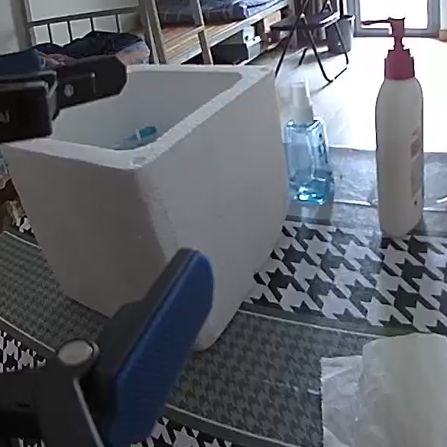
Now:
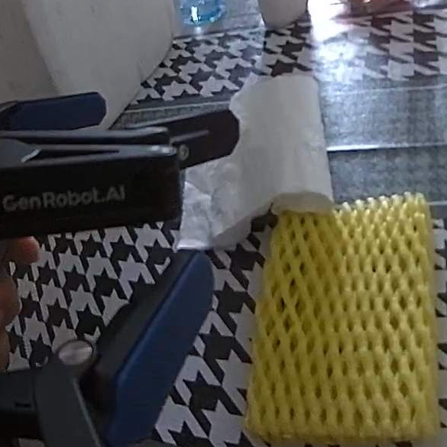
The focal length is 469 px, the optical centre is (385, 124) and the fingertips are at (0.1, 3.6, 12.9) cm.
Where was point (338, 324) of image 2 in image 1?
out of view
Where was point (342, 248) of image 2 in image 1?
out of view
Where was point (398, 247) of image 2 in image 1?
out of view
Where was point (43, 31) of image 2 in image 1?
[172, 247]
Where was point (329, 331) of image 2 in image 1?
out of view
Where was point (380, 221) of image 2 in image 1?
out of view
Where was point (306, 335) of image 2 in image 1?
out of view
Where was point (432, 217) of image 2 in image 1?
out of view
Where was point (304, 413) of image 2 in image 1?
out of view
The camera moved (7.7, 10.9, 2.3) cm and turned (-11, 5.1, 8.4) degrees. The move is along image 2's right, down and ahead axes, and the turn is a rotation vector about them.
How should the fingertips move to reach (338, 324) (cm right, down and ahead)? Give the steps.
Same point in image 1: out of view, so can't triangulate
Estimated depth ≈ 16.1 cm
Right of the camera ≈ -1.7 cm
Down from the camera ≈ 7.3 cm
Offset = (right, down, depth) - fingertips = (-1.7, 7.3, 16.1) - (0.1, 3.6, 12.9) = (-1.8, 3.7, 3.2) cm
Between the fingers? no
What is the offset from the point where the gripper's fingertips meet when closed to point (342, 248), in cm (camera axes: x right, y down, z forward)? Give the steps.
Same point in image 1: out of view, so can't triangulate
Estimated depth ≈ 19.2 cm
Right of the camera = (x - centre x) · depth / focal length = (342 - 385) · 19.2 / 469 = -1.8 cm
Down from the camera = (y - centre y) · depth / focal length = (248 - 124) · 19.2 / 469 = 5.1 cm
Offset = (right, down, depth) - fingertips = (-1.8, 5.1, 19.2) - (0.1, 3.6, 12.9) = (-1.9, 1.5, 6.3) cm
Between the fingers? no
